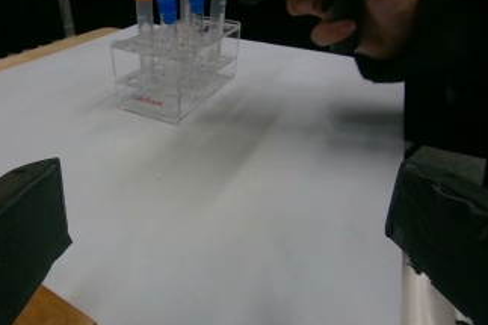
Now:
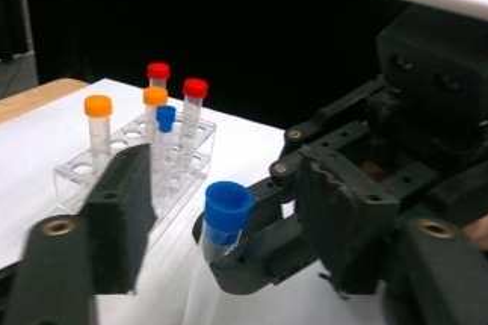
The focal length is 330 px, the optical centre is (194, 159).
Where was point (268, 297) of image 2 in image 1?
[285, 139]
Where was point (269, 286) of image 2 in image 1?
[287, 134]
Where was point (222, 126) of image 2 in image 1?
[248, 48]
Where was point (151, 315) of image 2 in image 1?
[191, 146]
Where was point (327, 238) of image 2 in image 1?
on the gripper
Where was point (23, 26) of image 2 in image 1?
[59, 12]
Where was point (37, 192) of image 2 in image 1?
[94, 87]
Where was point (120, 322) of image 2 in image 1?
[167, 149]
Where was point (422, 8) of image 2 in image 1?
out of view
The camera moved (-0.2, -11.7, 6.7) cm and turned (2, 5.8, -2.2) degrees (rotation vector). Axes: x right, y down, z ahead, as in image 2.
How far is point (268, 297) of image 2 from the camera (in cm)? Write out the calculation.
Match in image 1: (285, 139)
Lens distortion: small
With the camera's turn undone = (285, 139) rotated by (-2, -5.8, 2.2) degrees = (250, 154)
Disparity in y = 154 - 297 = -143 px
Pixels from centre = 154 - 159 = -5 px
Depth = (focal length × move down - pixels from centre × move ahead) / disparity = (330 × (-11.7) - (-5) × 6.7) / (-143) = (-3861 - (-33.5)) / (-143) = -3827.5 / (-143) = 26.8 cm
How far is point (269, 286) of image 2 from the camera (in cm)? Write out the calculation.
Match in image 1: (287, 134)
Lens distortion: small
With the camera's turn undone = (287, 134) rotated by (-2, -5.8, 2.2) degrees = (252, 149)
Disparity in y = 149 - 286 = -137 px
Pixels from centre = 149 - 159 = -10 px
Depth = (focal length × move down - pixels from centre × move ahead) / disparity = (330 × (-11.7) - (-10) × 6.7) / (-137) = (-3861 - (-67)) / (-137) = -3794 / (-137) = 27.7 cm
